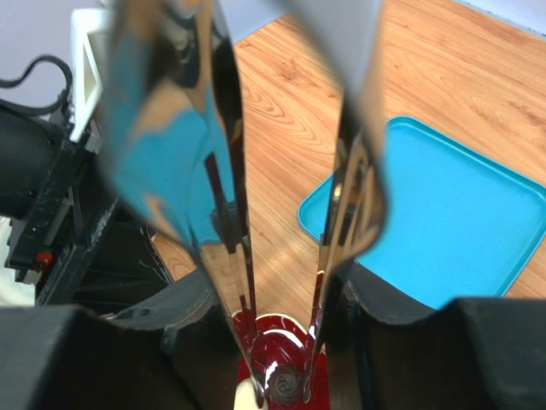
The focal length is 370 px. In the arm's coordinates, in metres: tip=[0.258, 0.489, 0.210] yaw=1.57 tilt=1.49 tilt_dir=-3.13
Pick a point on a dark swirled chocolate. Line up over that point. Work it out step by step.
Dark swirled chocolate: pixel (286, 384)
Going straight down, the gripper lands at: (302, 351)
Offset right in the image ≈ -0.013 m
Offset up in the image ≈ -0.025 m
Image right, in the arm's axes = (cos(yaw), sin(yaw)) = (cos(1.57), sin(1.57)) = (0.001, 1.000)
Image up, in the arm's axes = (-sin(yaw), cos(yaw)) = (-1.000, 0.001)
Move = offset right * image right + offset up * image up = -0.013 * (0.001, 1.000) + (-0.025) * (-1.000, 0.001) = (0.025, -0.013) m
Target = tip + move = (0.258, 0.489) + (0.025, -0.013) = (0.283, 0.476) m
Length of the move = sqrt(0.025^2 + (-0.013)^2) = 0.028 m
Lined up to begin with (within 0.02 m)? 0.028 >= 0.02, so no
